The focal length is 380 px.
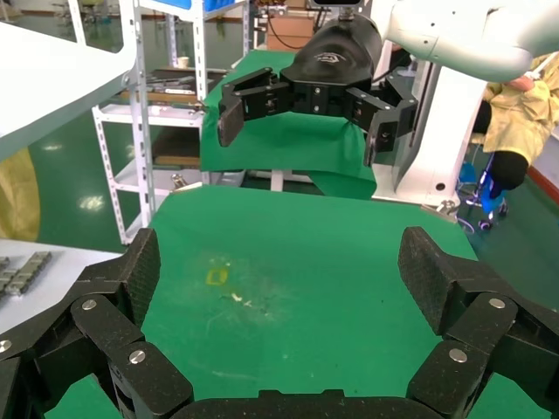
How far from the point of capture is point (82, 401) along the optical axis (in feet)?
1.324

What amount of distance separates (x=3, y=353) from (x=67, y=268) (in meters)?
0.715

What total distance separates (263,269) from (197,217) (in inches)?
7.23

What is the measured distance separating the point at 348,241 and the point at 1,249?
0.690 meters

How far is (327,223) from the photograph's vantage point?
743 mm

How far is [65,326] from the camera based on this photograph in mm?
100

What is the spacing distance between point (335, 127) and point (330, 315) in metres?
1.042

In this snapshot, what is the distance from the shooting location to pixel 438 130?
1999 mm

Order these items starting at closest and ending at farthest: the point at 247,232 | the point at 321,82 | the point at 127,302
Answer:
the point at 127,302 < the point at 321,82 < the point at 247,232

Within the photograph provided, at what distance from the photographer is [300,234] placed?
706 mm

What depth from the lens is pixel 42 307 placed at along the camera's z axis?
61.2 centimetres

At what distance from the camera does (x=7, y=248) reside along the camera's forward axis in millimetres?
732

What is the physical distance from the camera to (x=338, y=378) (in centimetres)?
47.1

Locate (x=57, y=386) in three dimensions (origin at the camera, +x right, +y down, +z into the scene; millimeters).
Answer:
(-59, 47, 95)

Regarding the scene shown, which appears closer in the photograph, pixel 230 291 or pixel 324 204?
pixel 230 291

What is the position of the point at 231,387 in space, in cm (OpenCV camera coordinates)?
(-5.7, 21.1, 44.3)

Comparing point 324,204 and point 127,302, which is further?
point 324,204

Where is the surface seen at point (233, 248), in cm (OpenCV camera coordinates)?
(-8.1, 6.7, 65.4)

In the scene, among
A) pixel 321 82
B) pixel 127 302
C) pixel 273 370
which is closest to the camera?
pixel 127 302

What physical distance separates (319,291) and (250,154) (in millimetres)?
1066

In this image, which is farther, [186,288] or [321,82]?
[186,288]

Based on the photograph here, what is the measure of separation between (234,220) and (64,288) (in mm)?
334

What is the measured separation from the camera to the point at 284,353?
0.490 m
